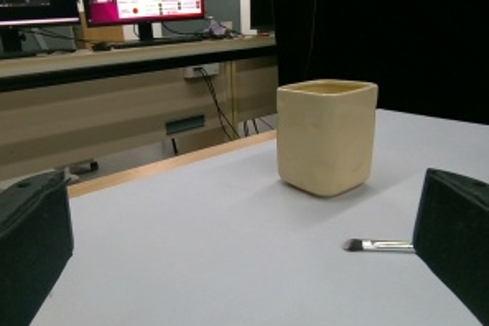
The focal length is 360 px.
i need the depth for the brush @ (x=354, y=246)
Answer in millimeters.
The camera is 288 millimeters from the brush @ (x=354, y=246).

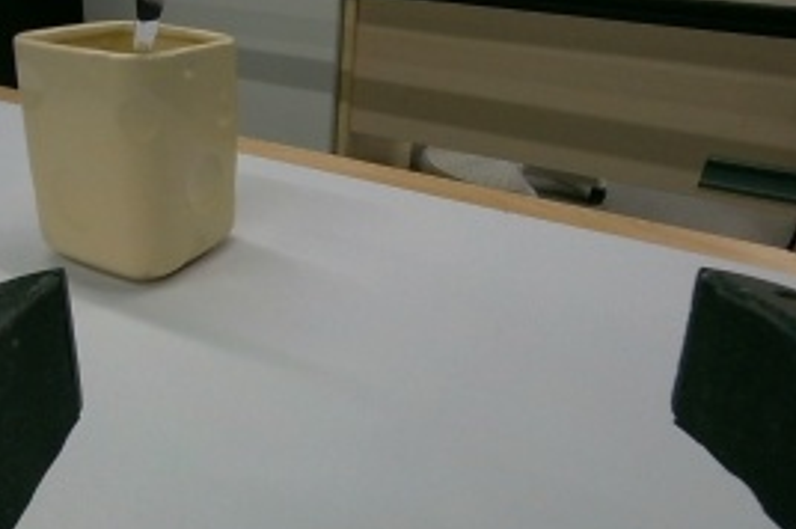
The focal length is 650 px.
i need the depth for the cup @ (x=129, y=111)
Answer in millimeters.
The camera is 269 millimeters from the cup @ (x=129, y=111).

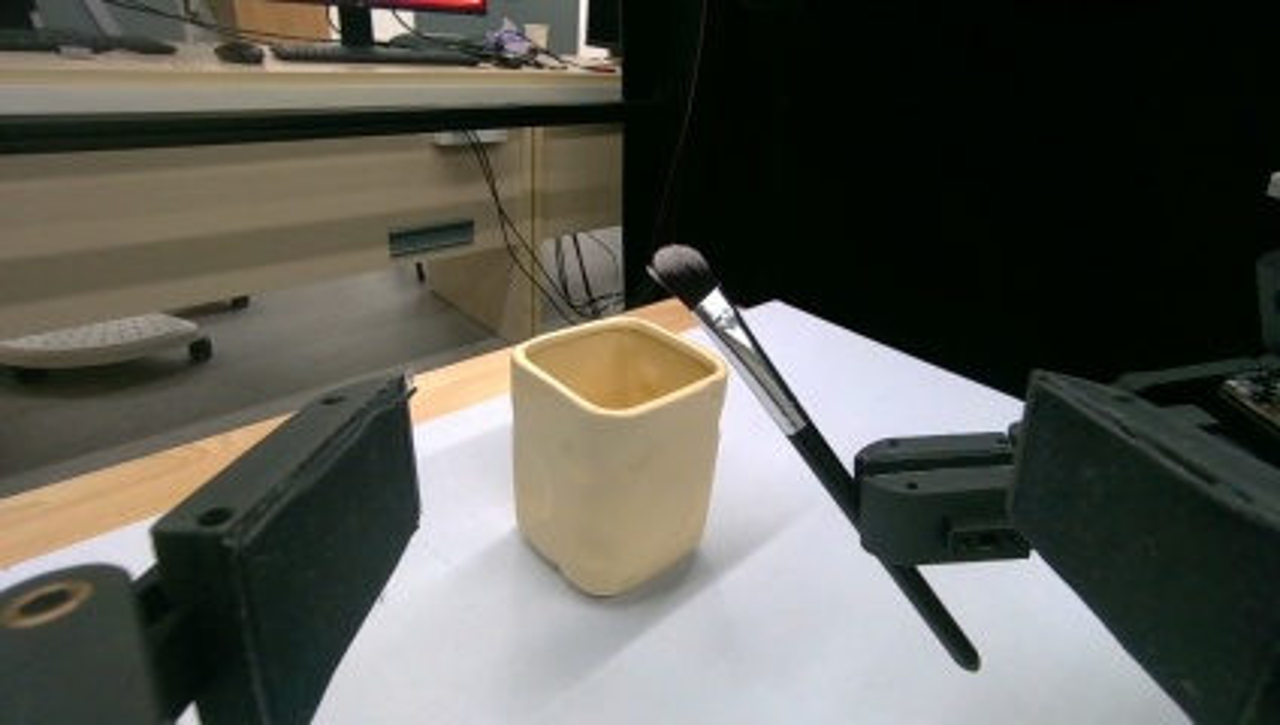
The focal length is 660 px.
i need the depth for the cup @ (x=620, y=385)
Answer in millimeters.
The camera is 359 millimeters from the cup @ (x=620, y=385).

